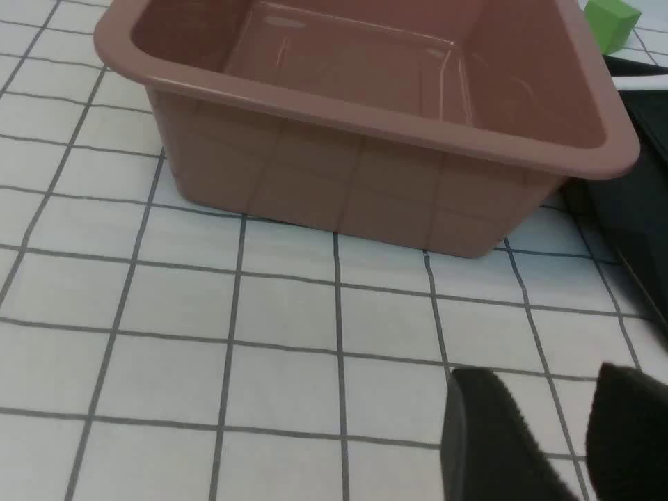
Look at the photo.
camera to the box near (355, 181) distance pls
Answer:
28.3 cm.
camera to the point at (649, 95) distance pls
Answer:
48.6 cm.
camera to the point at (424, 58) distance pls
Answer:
48.1 cm.
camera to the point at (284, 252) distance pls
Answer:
30.7 cm.
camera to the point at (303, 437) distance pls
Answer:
24.0 cm.
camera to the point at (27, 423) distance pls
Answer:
22.1 cm.
